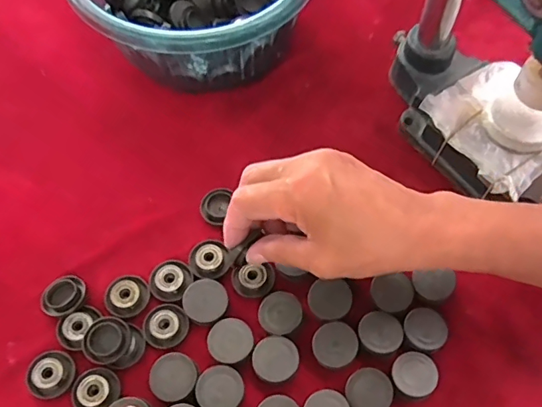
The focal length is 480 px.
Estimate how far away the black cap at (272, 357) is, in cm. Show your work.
Endpoints: (251, 360), (299, 360)
Actual span ≈ 3.5 cm
Apparent span = 299 - 251 = 48 px
Distance = focal length × actual span / apparent span = 480 × 3.5 / 48 = 35.0 cm
